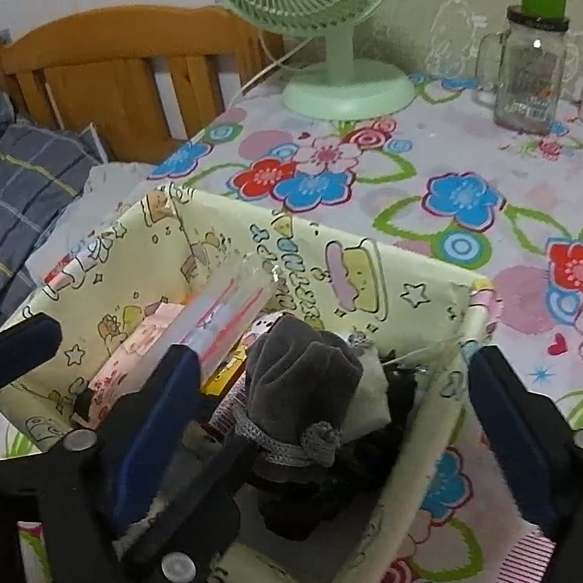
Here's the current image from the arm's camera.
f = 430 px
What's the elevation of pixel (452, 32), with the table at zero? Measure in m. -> 0.069
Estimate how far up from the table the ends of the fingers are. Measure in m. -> 0.120
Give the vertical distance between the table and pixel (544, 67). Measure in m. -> 0.086
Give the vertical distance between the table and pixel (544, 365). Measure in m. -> 0.000
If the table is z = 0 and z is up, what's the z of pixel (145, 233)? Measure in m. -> 0.083
